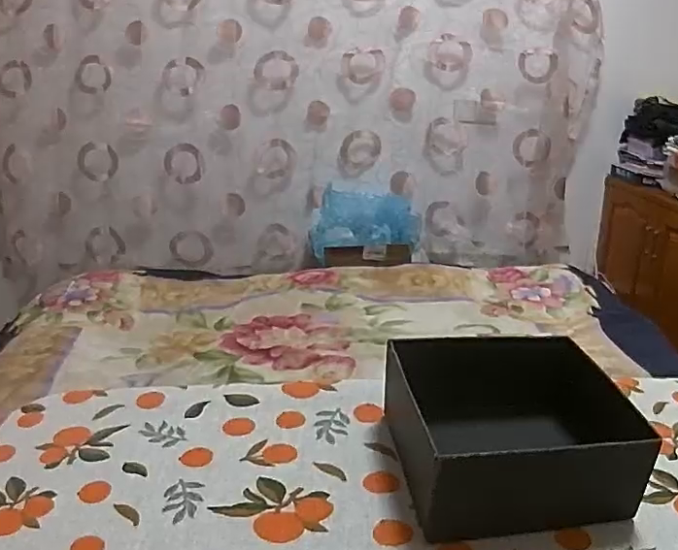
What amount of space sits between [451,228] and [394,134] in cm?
41.8

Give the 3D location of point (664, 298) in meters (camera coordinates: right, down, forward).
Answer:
(1.138, 0.027, 1.896)

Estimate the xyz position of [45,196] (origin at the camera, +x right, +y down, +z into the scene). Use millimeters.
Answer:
(-1096, -354, 2070)

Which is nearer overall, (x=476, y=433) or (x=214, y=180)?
(x=476, y=433)

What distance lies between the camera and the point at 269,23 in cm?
200.8

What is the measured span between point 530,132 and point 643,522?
6.803 feet

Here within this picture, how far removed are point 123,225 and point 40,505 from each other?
1972 millimetres

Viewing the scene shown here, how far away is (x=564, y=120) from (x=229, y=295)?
1.482m

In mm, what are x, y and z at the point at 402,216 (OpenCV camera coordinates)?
(229, -218, 2190)

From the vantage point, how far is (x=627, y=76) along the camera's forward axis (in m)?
2.143

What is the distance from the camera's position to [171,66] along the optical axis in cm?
200.3

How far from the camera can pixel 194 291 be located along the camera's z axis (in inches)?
57.73

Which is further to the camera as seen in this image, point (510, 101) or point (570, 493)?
point (510, 101)

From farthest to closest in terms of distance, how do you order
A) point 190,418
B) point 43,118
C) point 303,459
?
point 43,118 → point 190,418 → point 303,459

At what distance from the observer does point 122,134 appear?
2049mm

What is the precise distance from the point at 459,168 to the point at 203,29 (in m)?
1.066

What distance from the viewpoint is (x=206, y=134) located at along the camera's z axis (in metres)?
2.094

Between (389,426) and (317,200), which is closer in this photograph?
(389,426)

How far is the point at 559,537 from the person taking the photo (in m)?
0.280

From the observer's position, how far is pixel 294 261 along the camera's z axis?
2275 millimetres

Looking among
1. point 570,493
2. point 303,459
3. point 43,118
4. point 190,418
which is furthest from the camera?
point 43,118

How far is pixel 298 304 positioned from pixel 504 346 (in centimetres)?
103.3

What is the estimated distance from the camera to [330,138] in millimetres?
2167
